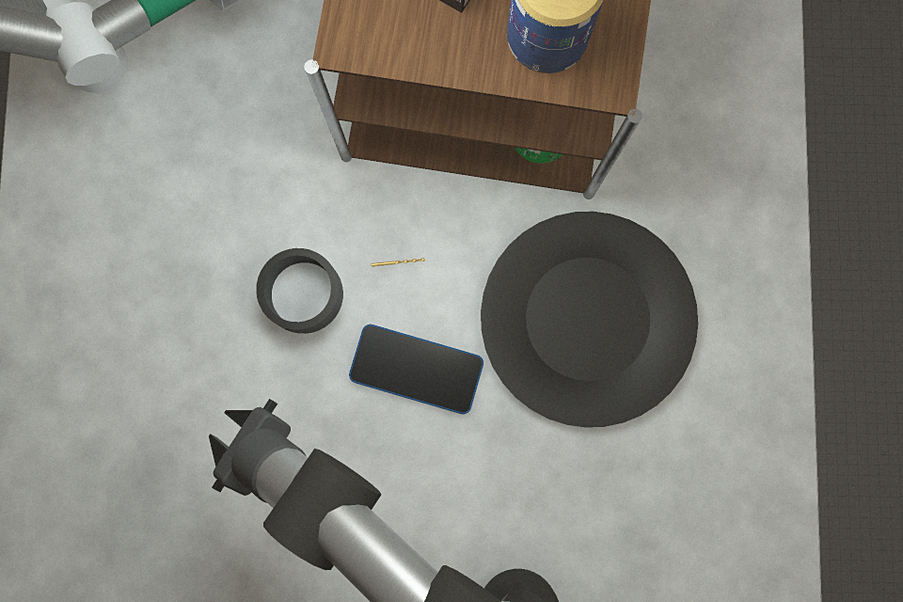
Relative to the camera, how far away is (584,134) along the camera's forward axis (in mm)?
1003

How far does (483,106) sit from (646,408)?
0.390 m

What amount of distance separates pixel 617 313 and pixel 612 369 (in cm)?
6.5

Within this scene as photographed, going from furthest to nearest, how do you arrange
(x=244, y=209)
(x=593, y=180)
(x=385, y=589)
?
(x=244, y=209)
(x=593, y=180)
(x=385, y=589)

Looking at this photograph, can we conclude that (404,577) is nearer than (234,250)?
Yes

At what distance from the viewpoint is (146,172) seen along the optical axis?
1.150 meters

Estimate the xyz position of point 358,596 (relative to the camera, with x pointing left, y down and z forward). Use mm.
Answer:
(105, 335, 1086)

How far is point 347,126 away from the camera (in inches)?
45.56

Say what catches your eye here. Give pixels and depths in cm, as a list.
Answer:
- plate [589,319]: 112.3 cm

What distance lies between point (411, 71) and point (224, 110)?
38.2cm

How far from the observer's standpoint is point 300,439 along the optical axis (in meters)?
1.109

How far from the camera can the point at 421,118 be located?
100.5 centimetres

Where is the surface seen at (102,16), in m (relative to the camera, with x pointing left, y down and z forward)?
(0.354, -0.288, 0.970)

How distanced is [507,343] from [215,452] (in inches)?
14.24

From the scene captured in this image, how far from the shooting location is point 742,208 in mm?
1145

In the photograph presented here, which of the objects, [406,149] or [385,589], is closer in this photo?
[385,589]

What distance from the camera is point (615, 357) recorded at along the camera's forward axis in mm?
1117

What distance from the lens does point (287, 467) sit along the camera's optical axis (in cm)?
82.0
